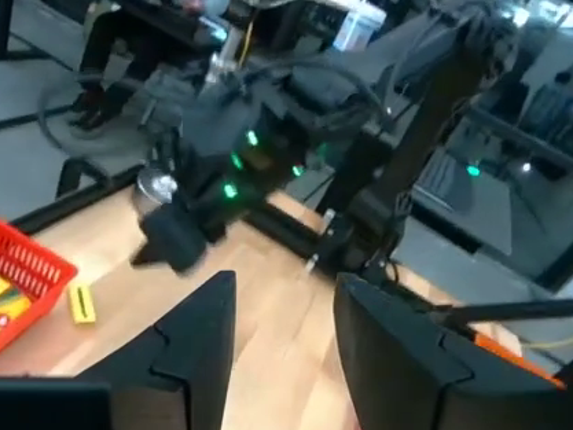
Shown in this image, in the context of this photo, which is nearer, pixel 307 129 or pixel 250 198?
pixel 307 129

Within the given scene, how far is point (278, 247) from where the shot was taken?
76.0 centimetres

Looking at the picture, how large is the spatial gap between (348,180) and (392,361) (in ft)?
3.560

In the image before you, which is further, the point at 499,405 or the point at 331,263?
the point at 331,263

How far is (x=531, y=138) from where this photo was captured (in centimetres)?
351.4

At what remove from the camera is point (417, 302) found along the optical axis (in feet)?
2.547

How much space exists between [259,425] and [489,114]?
3.638m

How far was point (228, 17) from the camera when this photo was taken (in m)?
0.557

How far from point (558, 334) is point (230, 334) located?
367.9cm

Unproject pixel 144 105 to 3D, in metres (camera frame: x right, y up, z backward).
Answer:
(-0.984, 0.762, -2.995)

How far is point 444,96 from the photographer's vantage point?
0.568m

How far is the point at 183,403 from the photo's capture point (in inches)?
2.16

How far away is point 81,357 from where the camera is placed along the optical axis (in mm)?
425

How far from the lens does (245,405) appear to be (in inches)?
18.76

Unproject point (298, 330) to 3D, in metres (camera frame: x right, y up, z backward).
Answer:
(0.015, -0.158, -0.615)

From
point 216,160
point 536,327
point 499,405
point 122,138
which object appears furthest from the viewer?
point 536,327

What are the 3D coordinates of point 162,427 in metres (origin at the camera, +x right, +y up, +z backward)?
(-0.013, -0.023, -0.046)

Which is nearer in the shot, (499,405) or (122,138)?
(499,405)

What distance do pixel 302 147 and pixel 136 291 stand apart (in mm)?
291

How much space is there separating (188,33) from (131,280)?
171.7 cm

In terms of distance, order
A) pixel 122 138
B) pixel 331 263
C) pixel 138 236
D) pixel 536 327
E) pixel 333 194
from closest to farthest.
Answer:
1. pixel 138 236
2. pixel 331 263
3. pixel 333 194
4. pixel 122 138
5. pixel 536 327

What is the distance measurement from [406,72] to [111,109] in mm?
2393

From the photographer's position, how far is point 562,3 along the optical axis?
326.7 cm
